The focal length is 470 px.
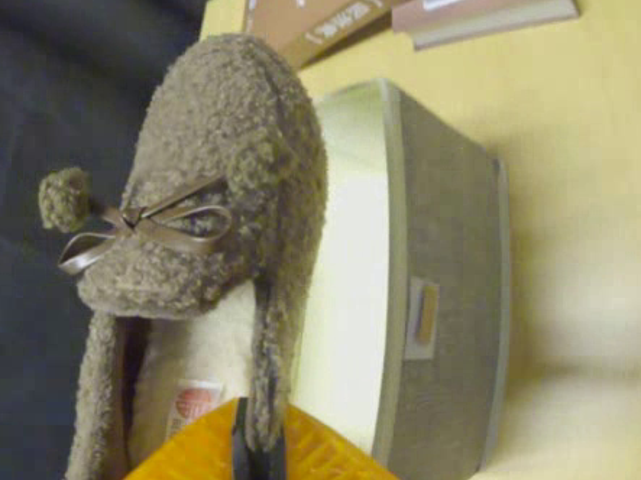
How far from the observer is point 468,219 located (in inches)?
11.02

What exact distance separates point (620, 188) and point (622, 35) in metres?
0.154

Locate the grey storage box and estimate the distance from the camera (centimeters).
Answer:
(436, 292), 23.0 centimeters

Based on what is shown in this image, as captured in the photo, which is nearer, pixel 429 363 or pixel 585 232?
pixel 429 363

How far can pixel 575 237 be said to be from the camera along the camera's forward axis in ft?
1.010

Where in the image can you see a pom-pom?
[64, 197]

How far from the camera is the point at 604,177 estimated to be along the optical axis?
0.302 m

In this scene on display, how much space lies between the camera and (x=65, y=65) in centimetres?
70.1

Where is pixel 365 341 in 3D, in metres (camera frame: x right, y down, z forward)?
(0.038, 0.097, 0.386)

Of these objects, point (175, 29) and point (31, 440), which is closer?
point (31, 440)

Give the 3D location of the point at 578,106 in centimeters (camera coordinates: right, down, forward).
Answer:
(20.8, -11.8, 32.4)

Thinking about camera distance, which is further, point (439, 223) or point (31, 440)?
point (31, 440)

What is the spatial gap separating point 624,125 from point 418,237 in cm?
22.3

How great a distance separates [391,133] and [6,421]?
0.748 meters

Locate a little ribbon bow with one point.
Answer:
(146, 232)

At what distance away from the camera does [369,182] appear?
0.433m

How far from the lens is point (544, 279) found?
31.5cm

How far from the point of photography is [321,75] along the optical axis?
53.2 centimetres

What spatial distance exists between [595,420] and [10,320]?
753mm

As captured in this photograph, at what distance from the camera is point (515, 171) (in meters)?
0.353
